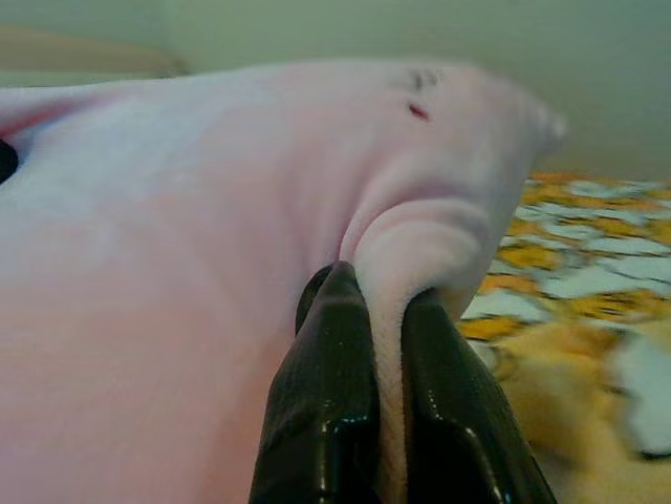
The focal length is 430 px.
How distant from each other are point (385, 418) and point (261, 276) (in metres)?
0.06

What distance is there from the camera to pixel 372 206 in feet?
0.37

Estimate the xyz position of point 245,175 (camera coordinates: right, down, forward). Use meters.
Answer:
(-0.028, -0.021, 0.128)

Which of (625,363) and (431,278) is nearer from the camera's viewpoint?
(431,278)

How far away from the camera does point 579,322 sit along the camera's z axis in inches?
20.20

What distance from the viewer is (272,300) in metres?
0.10

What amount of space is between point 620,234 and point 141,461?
95.1 cm

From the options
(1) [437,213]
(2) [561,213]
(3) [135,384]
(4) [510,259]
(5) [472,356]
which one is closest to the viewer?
(5) [472,356]

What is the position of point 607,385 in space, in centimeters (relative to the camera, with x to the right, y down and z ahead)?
(19.2, 9.9, 29.8)

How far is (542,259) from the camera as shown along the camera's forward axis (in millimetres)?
718

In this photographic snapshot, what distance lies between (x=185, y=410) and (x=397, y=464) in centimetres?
4.2

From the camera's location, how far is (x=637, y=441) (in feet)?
0.88

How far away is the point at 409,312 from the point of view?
7.2 centimetres

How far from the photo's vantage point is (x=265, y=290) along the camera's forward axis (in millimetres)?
106

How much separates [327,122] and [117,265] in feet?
0.26

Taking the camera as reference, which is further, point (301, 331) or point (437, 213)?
point (437, 213)

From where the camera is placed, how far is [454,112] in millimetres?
162

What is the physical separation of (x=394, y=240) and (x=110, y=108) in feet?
0.42

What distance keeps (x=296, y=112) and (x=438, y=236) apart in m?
0.08

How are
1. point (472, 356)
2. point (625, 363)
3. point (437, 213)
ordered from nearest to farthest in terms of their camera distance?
point (472, 356) → point (437, 213) → point (625, 363)

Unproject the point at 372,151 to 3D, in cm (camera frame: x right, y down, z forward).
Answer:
(1.1, -2.9, 13.1)

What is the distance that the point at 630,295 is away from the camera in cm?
57.0

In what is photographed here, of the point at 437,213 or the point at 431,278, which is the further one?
the point at 437,213
